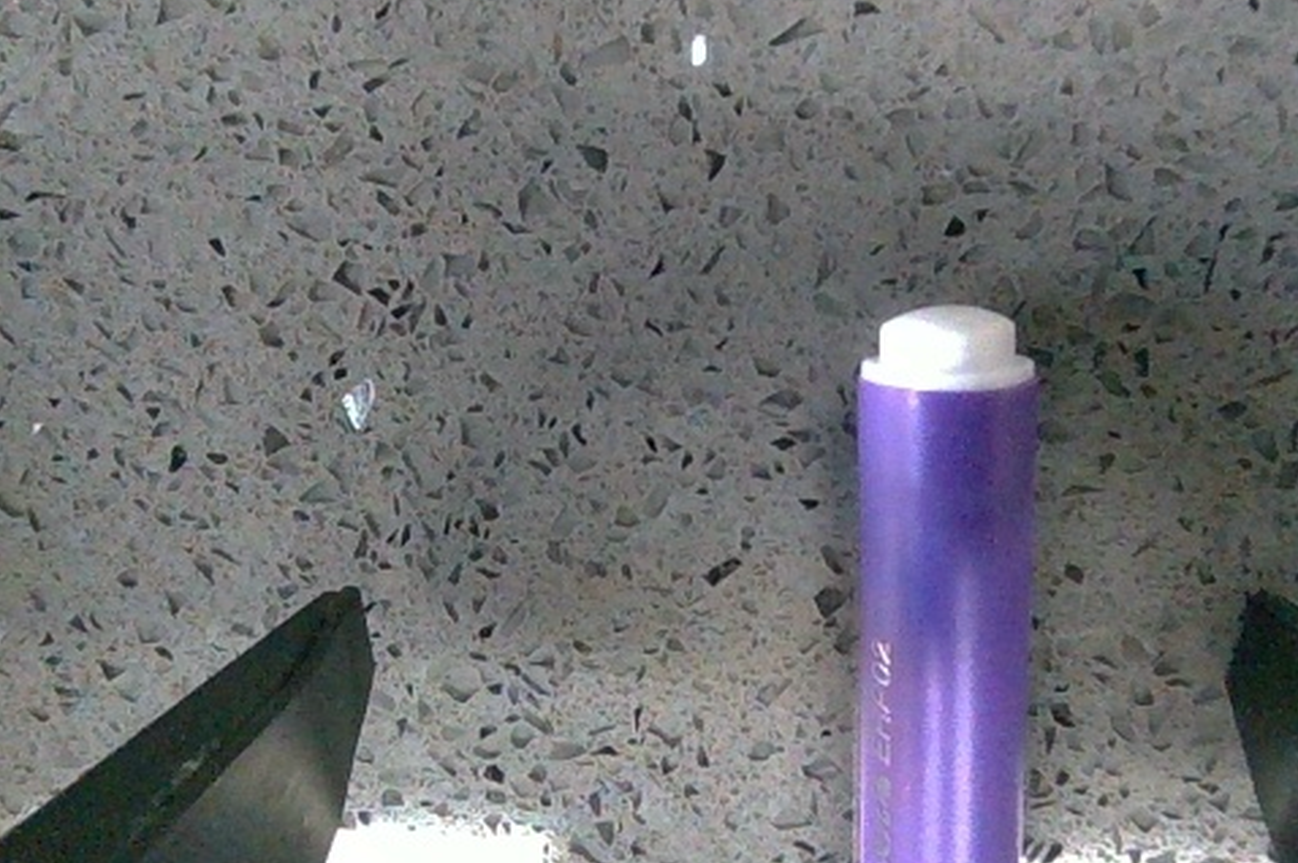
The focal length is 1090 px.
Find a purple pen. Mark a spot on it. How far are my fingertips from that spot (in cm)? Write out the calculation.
Where the fingertips would meet: at (787, 635), depth: about 10.2 cm
Purple pen: at (949, 389), depth: about 9.0 cm
Ahead = object depth - fingertip depth = 9.0 - 10.2 = -1.2 cm
Right of the fingertips: about 1.2 cm
Down from the fingertips: about -2.3 cm
Total distance = sqrt(ahead^2 + right^2 + down^2) = sqrt((-1.2)^2 + 1.2^2 + (-2.3)^2) = 2.9 cm
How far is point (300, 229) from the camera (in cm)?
10.6
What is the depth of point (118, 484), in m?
0.112
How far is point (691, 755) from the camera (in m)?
0.110
